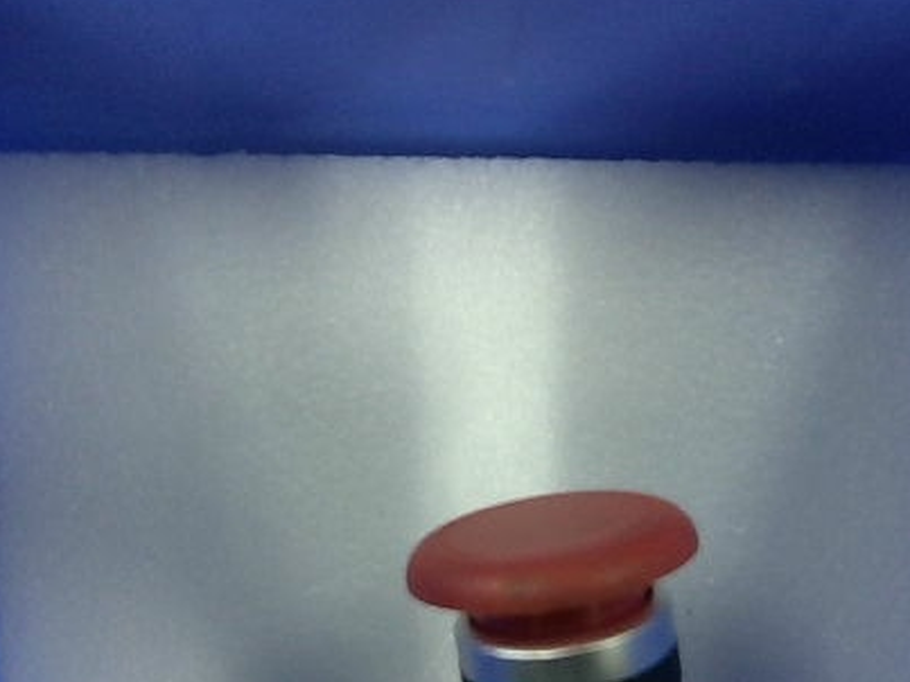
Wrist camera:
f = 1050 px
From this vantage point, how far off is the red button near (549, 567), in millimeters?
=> About 141 millimeters.
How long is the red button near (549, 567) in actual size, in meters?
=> About 0.041 meters.
